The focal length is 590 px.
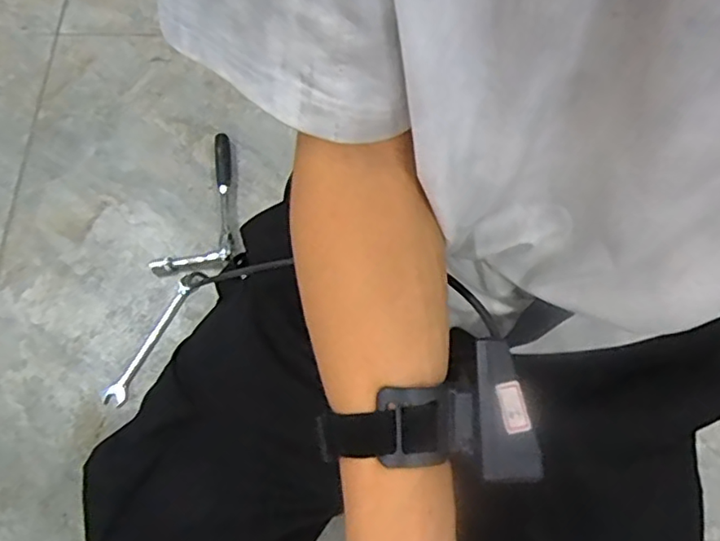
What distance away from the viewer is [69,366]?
0.74 meters

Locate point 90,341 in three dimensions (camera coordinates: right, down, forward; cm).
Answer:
(-34.1, 9.0, 74.8)

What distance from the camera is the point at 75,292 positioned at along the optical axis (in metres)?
0.77

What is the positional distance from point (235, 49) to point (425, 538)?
9.25 inches

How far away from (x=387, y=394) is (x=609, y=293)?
0.489ft

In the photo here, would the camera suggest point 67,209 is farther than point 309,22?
Yes

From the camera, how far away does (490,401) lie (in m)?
0.29

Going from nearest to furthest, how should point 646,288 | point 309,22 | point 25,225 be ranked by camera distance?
point 309,22 < point 646,288 < point 25,225

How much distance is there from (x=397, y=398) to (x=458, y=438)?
0.04 meters

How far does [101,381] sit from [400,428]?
1.877ft

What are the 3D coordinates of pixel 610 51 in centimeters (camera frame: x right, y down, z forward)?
(9.3, -8.2, 22.1)

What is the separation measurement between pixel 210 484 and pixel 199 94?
604mm

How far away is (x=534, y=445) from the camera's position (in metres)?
0.28

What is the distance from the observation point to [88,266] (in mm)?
785

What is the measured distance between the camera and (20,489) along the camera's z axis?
686mm

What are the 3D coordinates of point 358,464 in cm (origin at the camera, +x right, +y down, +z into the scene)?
(-0.1, 9.0, 27.4)

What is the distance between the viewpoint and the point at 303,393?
17.39 inches

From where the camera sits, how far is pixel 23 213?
0.80m

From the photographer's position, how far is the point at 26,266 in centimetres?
78.1

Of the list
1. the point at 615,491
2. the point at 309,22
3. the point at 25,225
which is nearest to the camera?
the point at 309,22

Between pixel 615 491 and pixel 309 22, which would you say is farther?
pixel 615 491

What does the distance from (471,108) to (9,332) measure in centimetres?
72.4

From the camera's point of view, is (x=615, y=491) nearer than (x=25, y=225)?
Yes
